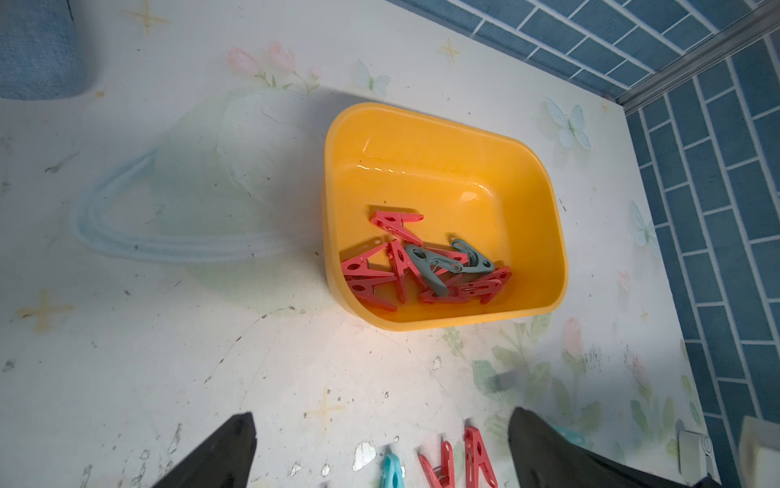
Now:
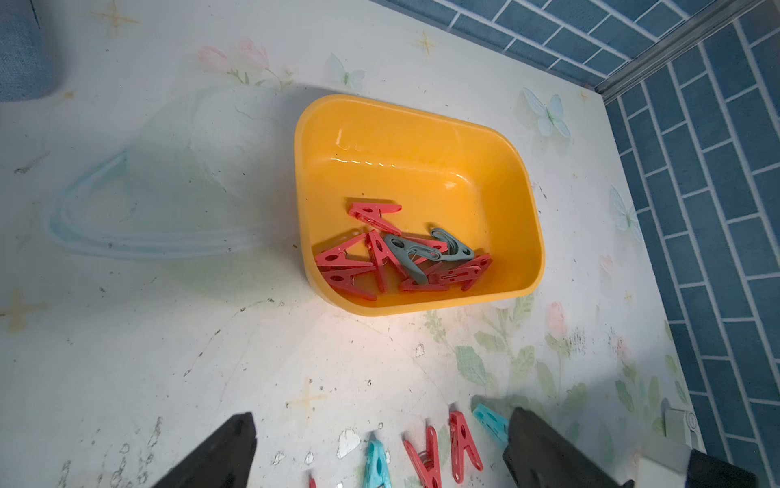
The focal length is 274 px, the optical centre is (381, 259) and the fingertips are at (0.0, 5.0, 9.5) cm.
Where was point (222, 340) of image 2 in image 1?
[242, 347]
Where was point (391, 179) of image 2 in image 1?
[413, 188]
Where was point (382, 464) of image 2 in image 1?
[398, 478]
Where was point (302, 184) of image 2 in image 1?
[331, 191]
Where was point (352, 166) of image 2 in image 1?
[376, 173]
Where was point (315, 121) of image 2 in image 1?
[345, 129]
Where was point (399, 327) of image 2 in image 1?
[417, 339]
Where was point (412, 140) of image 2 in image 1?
[437, 150]
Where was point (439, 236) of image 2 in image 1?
[459, 248]
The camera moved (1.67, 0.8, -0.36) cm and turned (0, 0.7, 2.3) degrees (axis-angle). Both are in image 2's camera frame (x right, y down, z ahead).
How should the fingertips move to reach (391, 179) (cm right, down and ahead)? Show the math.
In image 1: (413, 188)
Lens distortion: small
Without the rotation = (413, 188) rotated by (0, -0.7, -2.3) degrees = (407, 187)
Disparity in x = 407 - 391 = 16 px
Pixels from centre = 407 - 381 = 26 px
Depth = (focal length * move right - pixels from centre * move ahead) / disparity = (274 * 1.67 - 26 * (-0.36)) / 16 = (457.58 - (-9.36)) / 16 = 466.94 / 16 = 29.2 cm
Right of the camera: about 1.0 cm
Down from the camera: about -8.0 cm
From the fingertips = (right, down, depth) - fingertips = (1.0, -8.0, 29.2) - (0.0, 5.0, 9.5) = (1.0, -13.0, 19.7) cm
Would closing now pinch that exact spot? no
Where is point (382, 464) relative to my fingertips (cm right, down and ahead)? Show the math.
In image 1: (398, 478)
Lens distortion: small
Without the rotation = (398, 478) rotated by (0, -0.7, -2.3) degrees = (403, 477)
Disparity in x = 403 - 382 = 21 px
Pixels from centre = 403 - 381 = 22 px
Depth = (focal length * move right - pixels from centre * move ahead) / disparity = (274 * 1.67 - 22 * (-0.36)) / 21 = (457.58 - (-7.92)) / 21 = 465.5 / 21 = 22.2 cm
Right of the camera: about 0.1 cm
Down from the camera: about 15.5 cm
From the fingertips = (right, down, depth) - fingertips = (0.1, 15.5, 22.2) - (0.0, 5.0, 9.5) = (0.1, 10.5, 12.7) cm
Would closing now pinch that exact spot? no
